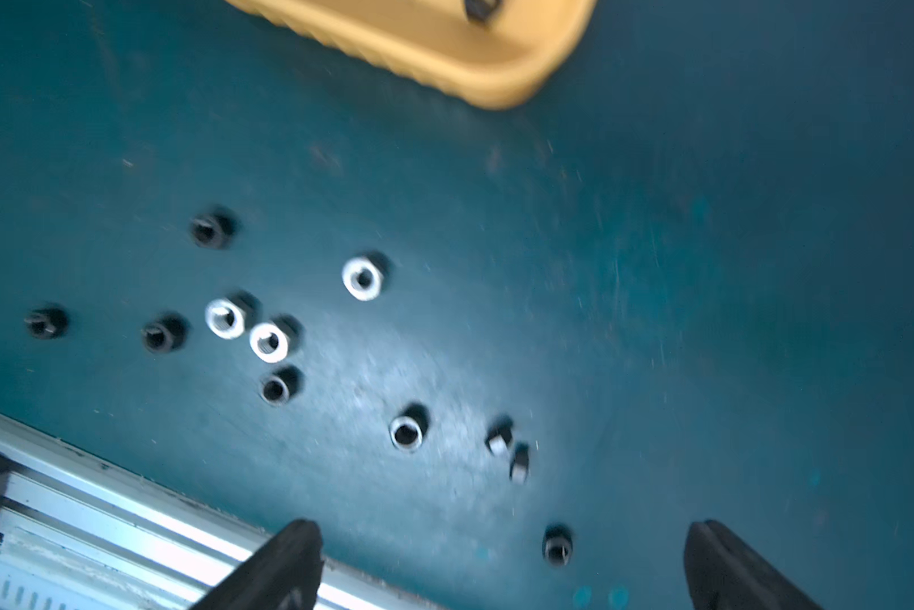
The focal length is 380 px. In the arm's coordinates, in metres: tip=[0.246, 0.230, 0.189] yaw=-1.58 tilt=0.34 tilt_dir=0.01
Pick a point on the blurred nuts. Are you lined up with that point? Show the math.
Blurred nuts: pixel (363, 278)
Spot straight below the gripper: (499, 371)
Error right in the image ~ -0.094 m
Error up in the image ~ 0.061 m
Image right, in the arm's axes = (cos(yaw), sin(yaw)) = (cos(-1.58), sin(-1.58)) = (-0.009, -1.000)
Image up, in the arm's axes = (-sin(yaw), cos(yaw)) = (1.000, -0.009)
Move = error right * image right + error up * image up = -0.094 * (-0.009, -1.000) + 0.061 * (1.000, -0.009) = (0.062, 0.093) m
Goal = tip + move = (0.246, 0.230) + (0.062, 0.093) = (0.308, 0.323) m
Length of the move = sqrt(0.062**2 + 0.093**2) = 0.112 m
Lined up (within 0.02 m)? 0.112 >= 0.02, so no
